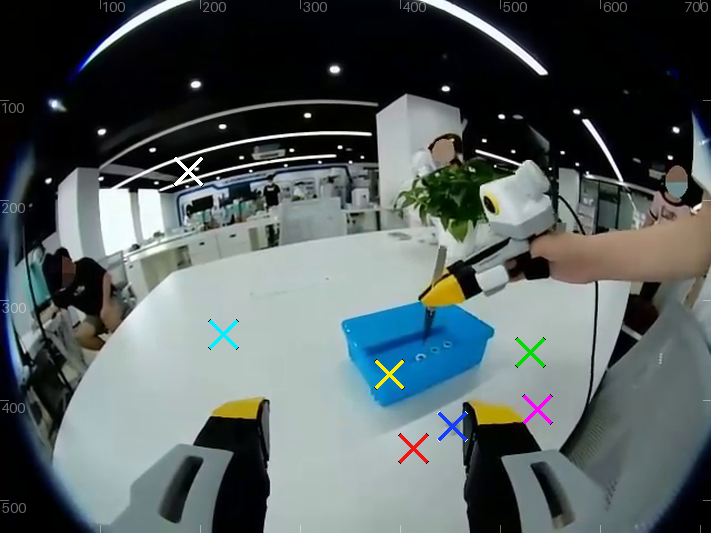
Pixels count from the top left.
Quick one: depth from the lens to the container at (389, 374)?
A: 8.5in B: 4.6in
A: 8.5in
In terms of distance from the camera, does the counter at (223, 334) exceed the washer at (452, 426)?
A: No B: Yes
B: Yes
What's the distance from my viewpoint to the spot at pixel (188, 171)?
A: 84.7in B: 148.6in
B: 148.6in
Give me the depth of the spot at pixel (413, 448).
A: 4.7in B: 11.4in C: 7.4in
C: 7.4in
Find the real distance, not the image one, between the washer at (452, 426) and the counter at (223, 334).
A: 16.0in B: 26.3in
A: 16.0in
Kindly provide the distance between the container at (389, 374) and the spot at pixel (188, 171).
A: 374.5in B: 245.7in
B: 245.7in
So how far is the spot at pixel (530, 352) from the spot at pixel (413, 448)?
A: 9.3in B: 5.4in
A: 9.3in
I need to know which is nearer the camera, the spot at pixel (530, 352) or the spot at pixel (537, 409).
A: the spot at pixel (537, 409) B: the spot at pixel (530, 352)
A: the spot at pixel (537, 409)
